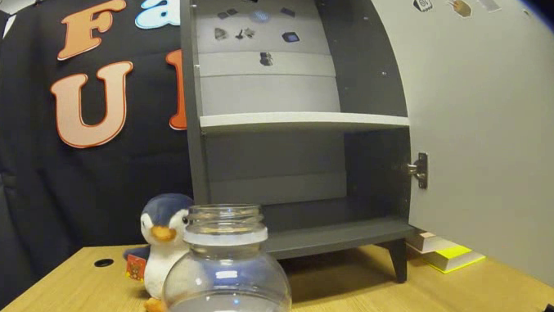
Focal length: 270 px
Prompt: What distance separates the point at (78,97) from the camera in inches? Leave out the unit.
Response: 27.3

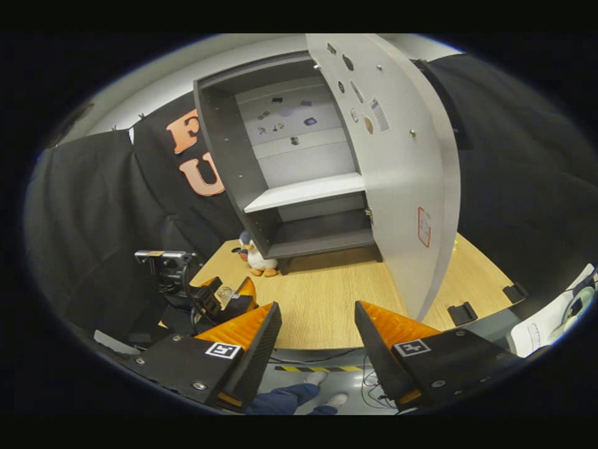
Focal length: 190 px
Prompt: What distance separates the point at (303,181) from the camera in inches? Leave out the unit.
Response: 33.0

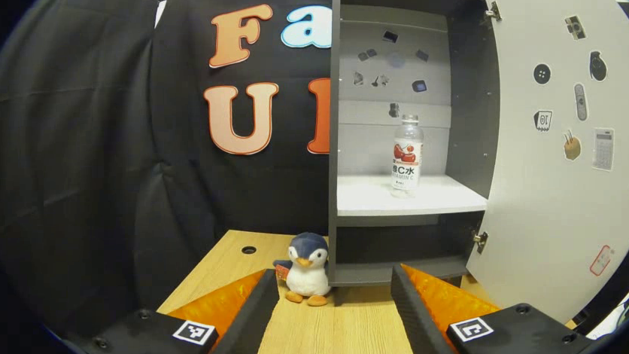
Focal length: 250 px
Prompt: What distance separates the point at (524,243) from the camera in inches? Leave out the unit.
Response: 11.7

